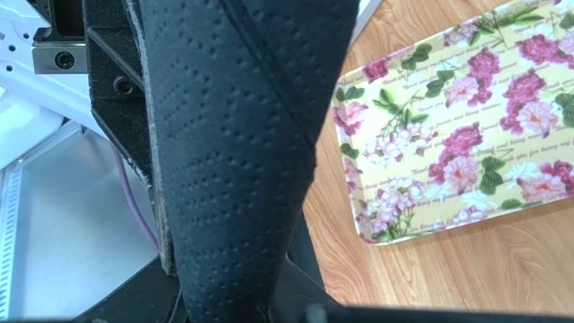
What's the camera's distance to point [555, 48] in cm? Around 51.6 centimetres.
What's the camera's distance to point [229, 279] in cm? Around 7.7 centimetres.
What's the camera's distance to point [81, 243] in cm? Around 73.2 centimetres.
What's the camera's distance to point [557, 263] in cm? Around 43.9 centimetres.
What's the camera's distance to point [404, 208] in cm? Around 51.5 centimetres.
